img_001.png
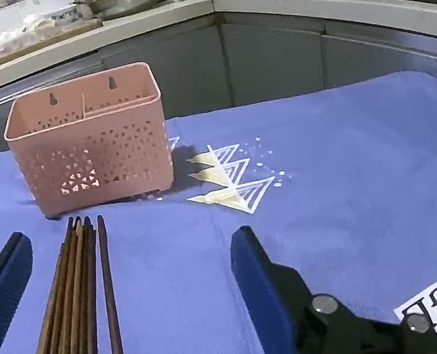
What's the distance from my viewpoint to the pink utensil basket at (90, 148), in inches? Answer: About 12.8 inches.
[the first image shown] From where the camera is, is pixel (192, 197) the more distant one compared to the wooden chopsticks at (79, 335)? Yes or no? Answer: Yes.
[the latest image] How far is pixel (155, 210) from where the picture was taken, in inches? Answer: About 13.7 inches.
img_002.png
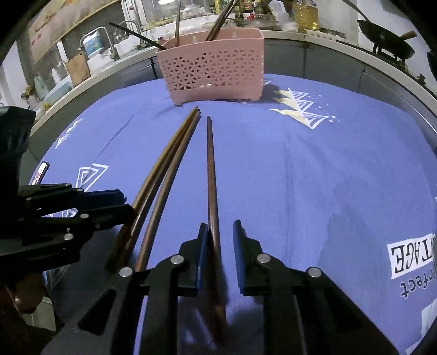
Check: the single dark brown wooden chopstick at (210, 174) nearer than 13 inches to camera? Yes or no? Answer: Yes.
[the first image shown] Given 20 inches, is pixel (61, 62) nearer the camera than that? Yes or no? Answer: No.
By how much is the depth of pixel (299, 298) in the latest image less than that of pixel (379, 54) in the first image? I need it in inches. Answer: 21.2 inches.
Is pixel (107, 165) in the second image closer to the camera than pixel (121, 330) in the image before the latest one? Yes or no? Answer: Yes.
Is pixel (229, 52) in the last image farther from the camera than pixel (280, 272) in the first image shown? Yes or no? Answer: Yes.
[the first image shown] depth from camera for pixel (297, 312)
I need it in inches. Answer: About 3.3 inches.
